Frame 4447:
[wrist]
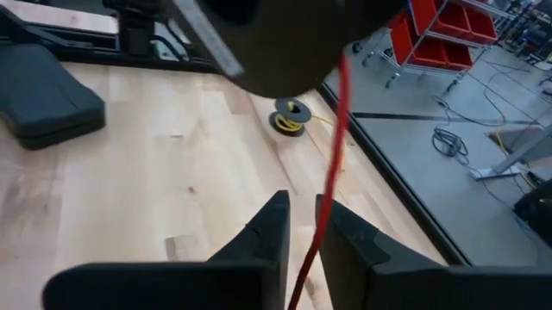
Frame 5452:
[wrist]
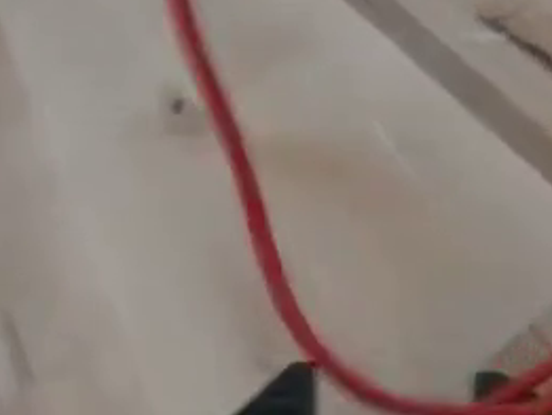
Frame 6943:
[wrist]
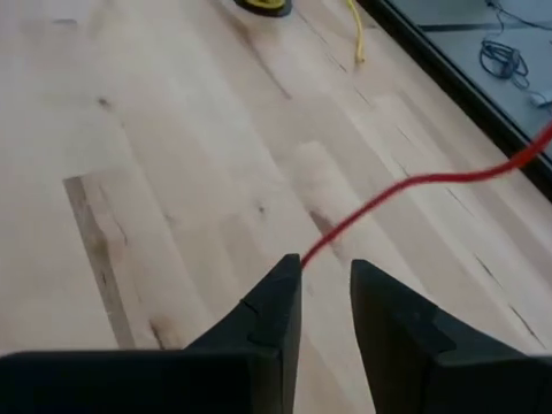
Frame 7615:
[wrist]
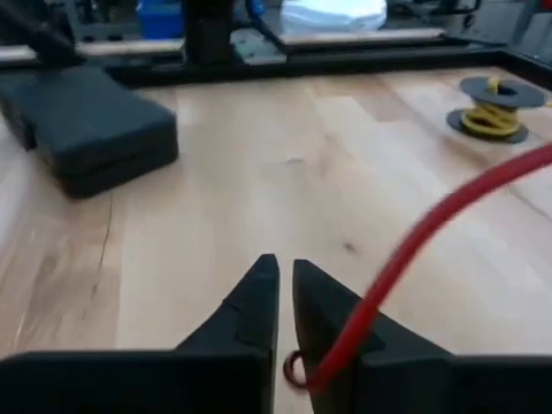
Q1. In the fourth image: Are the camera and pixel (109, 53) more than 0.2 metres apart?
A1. yes

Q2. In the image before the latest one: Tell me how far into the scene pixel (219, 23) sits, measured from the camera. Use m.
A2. 0.35 metres

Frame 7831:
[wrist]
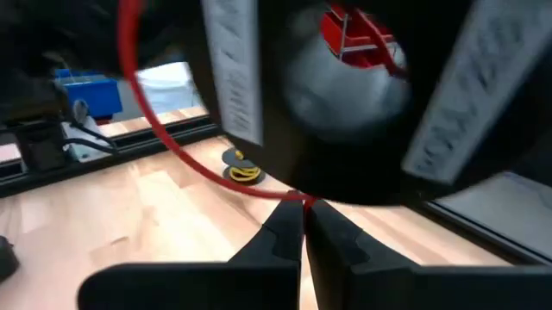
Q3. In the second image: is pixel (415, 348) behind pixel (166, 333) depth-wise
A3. no

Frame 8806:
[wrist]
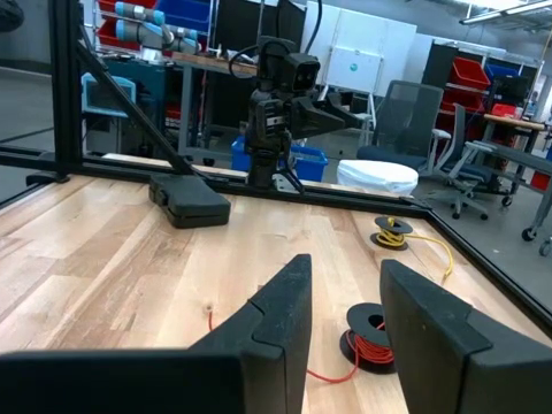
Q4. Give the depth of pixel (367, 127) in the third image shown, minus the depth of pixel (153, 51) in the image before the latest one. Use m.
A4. 0.24 metres

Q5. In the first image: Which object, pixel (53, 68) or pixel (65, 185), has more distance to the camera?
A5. pixel (53, 68)

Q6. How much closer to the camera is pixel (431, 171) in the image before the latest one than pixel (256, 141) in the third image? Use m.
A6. 0.22 metres

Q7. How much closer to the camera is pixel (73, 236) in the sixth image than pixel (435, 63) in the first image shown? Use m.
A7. 2.40 metres

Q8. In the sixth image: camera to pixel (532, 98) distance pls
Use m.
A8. 4.05 metres

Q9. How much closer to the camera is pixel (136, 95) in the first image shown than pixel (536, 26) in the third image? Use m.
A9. 2.27 metres

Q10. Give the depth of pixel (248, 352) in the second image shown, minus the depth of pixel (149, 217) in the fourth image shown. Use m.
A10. -0.09 metres

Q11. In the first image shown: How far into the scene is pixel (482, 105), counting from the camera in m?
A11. 3.43 metres

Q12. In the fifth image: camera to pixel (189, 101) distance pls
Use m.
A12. 1.58 metres

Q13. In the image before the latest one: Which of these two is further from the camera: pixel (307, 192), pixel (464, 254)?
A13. pixel (464, 254)

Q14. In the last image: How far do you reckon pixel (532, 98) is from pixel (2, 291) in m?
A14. 5.08 metres

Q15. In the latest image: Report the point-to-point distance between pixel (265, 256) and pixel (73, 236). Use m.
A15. 0.25 metres

